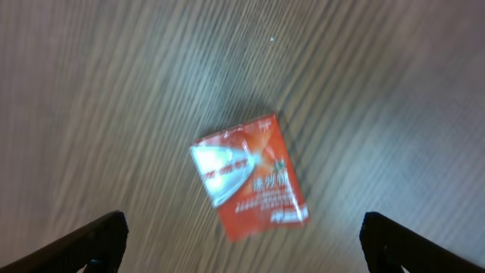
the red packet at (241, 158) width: 6.9 cm
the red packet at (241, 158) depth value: 18.4 cm
